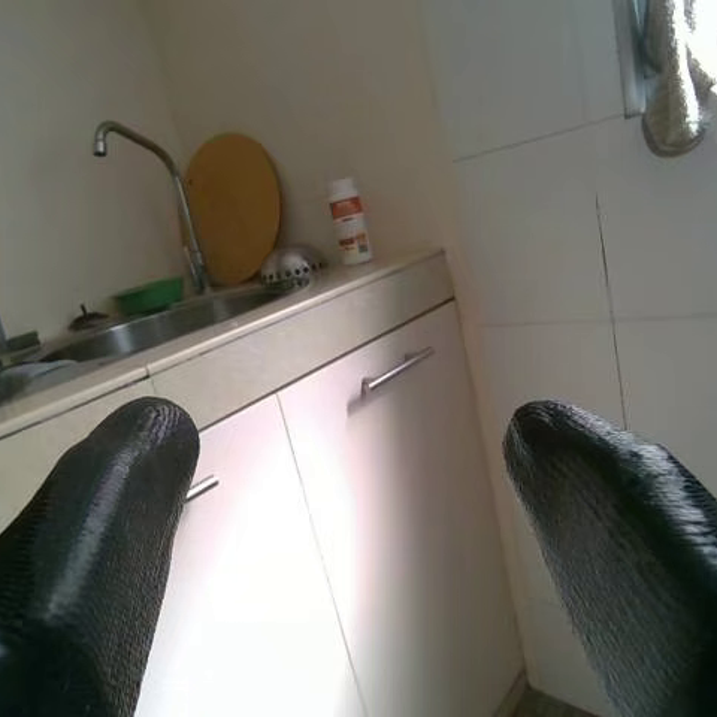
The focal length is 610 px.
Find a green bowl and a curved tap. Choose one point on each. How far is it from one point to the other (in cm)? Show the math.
Green bowl: at (147, 295), depth ≈ 107.0 cm
Curved tap: at (187, 214), depth ≈ 115.8 cm
Offset in the image plane ≈ 17.2 cm
Depth offset = 115.8 − 107.0 = 8.8 cm
Distance = √(offset in the image plane² + depth offset²) = √(17.2² + 8.8²) = 19.3 cm
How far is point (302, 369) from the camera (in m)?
0.71
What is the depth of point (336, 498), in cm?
75.4
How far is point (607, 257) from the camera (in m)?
0.75
